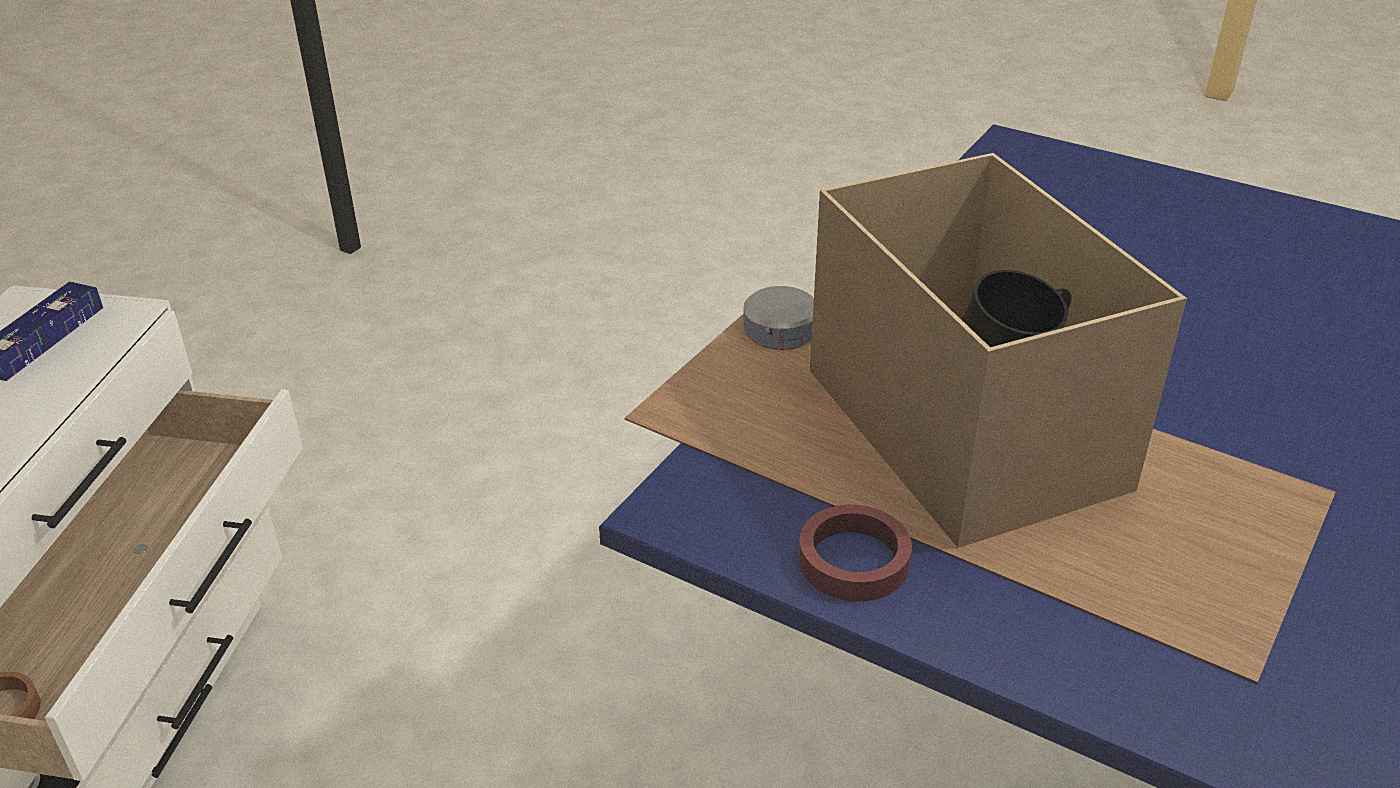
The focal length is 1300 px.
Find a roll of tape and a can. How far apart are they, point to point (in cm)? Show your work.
Roll of tape: at (850, 580), depth ≈ 112.8 cm
Can: at (779, 317), depth ≈ 143.1 cm
Offset in the image plane ≈ 25.0 cm
Depth offset = 143.1 - 112.8 = 30.3 cm
Total distance = √(offset in the image plane² + depth offset²) = √(25.0² + 30.3²) = 39.3 cm
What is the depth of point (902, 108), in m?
3.831
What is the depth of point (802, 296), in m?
1.465
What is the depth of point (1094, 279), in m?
1.226
